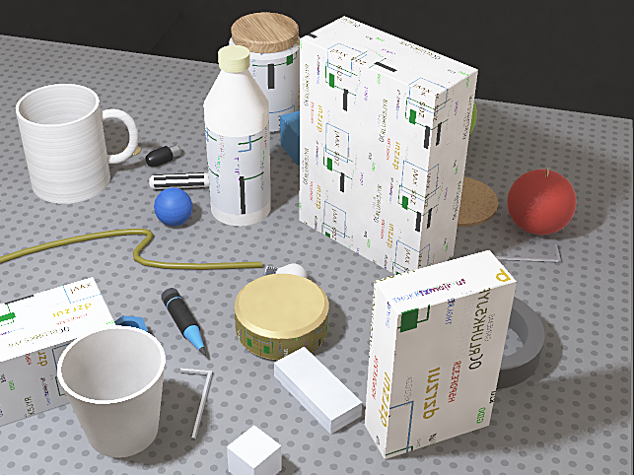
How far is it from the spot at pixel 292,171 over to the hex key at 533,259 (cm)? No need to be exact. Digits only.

29

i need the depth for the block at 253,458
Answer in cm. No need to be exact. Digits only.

73

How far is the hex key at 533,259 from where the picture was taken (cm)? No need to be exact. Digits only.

96

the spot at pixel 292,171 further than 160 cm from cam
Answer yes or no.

no

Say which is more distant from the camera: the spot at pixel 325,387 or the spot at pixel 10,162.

spot at pixel 10,162

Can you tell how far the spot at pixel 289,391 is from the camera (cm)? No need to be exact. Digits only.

82

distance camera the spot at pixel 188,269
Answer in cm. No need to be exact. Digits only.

95

